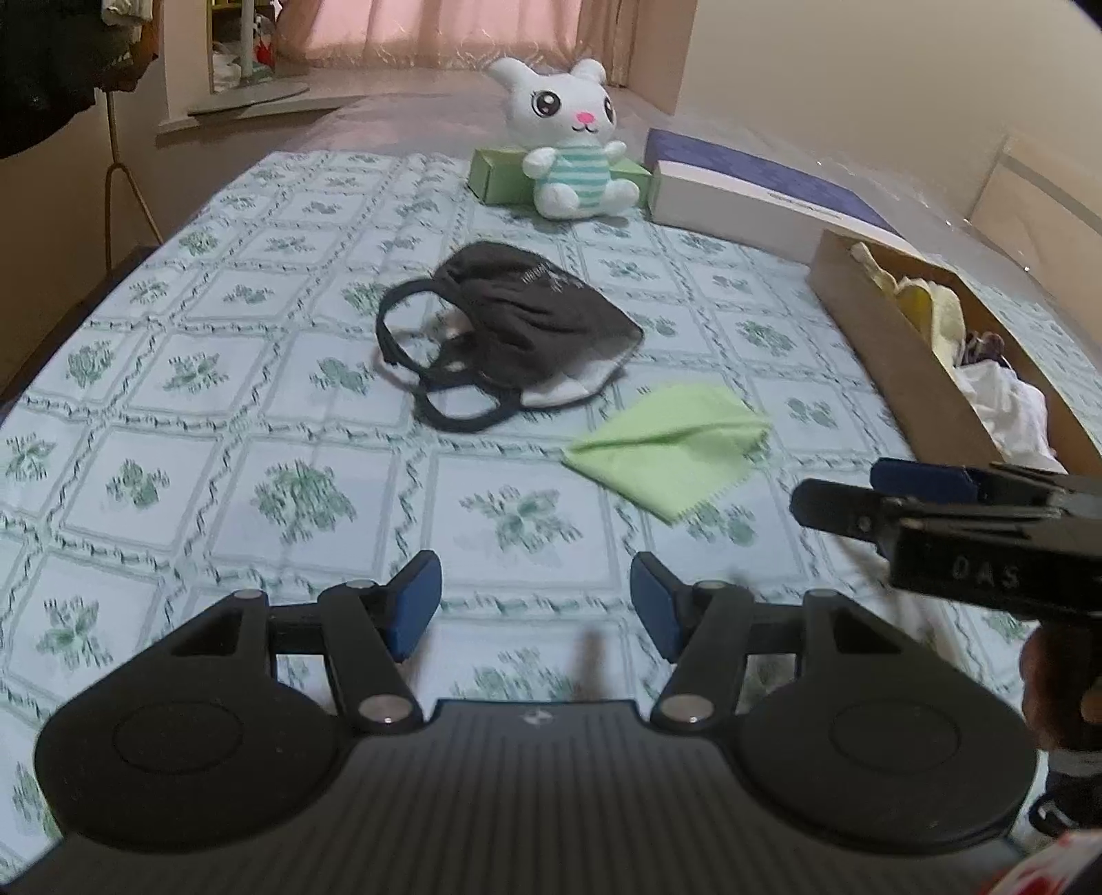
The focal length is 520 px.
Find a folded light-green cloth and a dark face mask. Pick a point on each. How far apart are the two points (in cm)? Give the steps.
Folded light-green cloth: at (671, 440), depth: about 27.2 cm
Dark face mask: at (523, 330), depth: about 27.0 cm
Offset in the image plane: about 9.9 cm
Depth offset = 27.2 - 27.0 = 0.2 cm
Distance = sqrt(offset in the image plane^2 + depth offset^2) = sqrt(9.9^2 + 0.2^2) = 9.9 cm
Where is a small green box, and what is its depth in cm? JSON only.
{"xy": [496, 175], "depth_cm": 47.5}
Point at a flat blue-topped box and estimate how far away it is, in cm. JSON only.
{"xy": [757, 188], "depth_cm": 50.3}
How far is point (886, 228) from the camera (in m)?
0.522
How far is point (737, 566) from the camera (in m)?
0.227
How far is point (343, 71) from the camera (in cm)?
146.9
